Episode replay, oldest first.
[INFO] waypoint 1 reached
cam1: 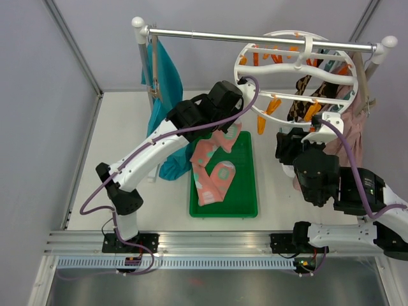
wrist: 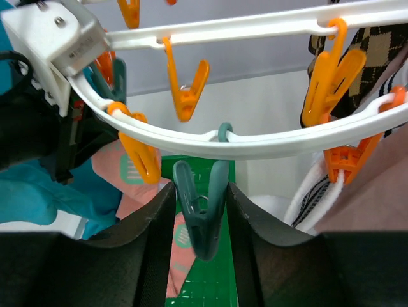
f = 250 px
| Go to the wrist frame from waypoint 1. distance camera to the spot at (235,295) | 45.7 centimeters |
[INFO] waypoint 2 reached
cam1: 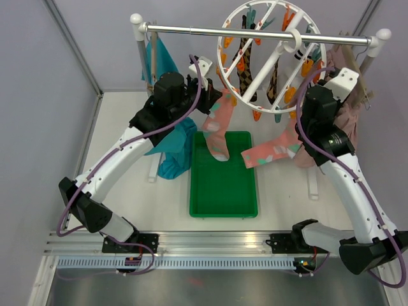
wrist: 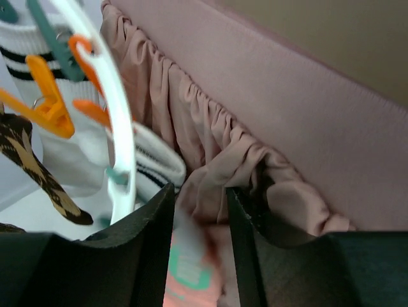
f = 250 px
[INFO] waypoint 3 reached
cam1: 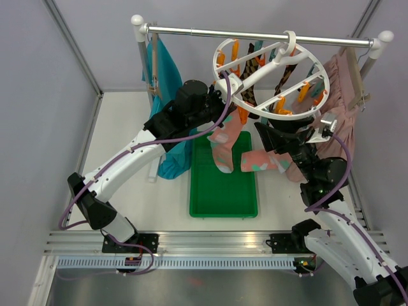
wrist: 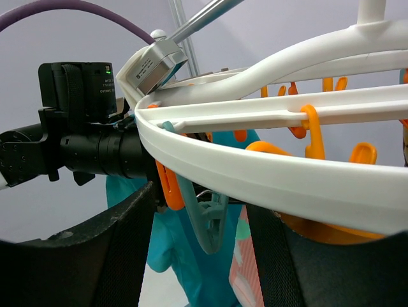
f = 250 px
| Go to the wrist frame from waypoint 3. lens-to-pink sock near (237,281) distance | 31.7 centimeters |
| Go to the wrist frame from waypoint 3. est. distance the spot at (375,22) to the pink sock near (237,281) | 30.1 centimeters |
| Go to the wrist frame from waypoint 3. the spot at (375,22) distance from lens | 15.3 centimeters |
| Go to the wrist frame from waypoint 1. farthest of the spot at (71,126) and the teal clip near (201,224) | the spot at (71,126) |
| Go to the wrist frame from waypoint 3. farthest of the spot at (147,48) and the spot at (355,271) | the spot at (147,48) |
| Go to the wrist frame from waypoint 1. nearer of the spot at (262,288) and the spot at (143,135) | the spot at (262,288) |
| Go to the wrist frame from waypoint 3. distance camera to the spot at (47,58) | 69.3 centimeters |
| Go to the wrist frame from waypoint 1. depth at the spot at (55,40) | 15.2 centimeters |
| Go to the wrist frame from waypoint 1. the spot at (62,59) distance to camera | 15.5 centimeters |
